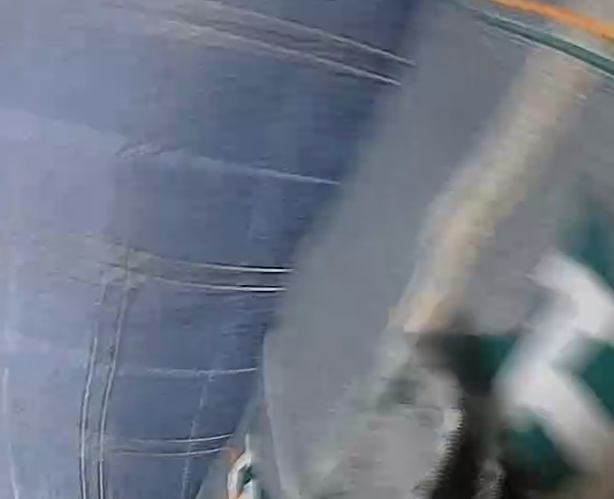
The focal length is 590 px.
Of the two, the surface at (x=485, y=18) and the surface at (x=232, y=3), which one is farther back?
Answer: surface at (x=232, y=3)
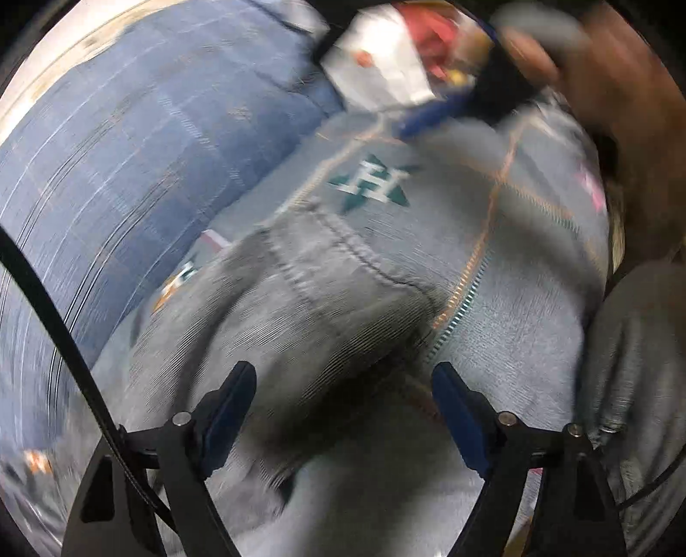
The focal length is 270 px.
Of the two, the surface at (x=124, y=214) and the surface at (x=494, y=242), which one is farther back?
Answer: surface at (x=124, y=214)
